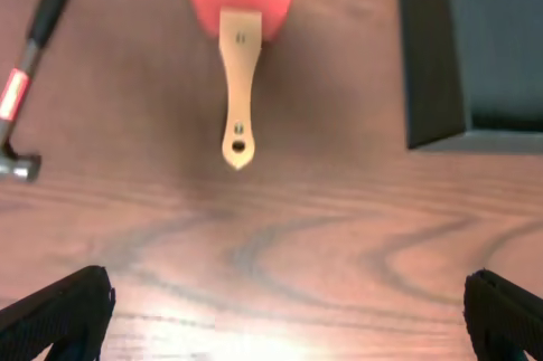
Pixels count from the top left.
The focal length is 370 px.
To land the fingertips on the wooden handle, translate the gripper 4.0 cm to the left, 1.7 cm up and 22.5 cm forward.
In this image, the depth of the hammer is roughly 26.1 cm.
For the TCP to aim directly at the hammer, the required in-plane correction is 20.0 cm to the left and 0.1 cm up.
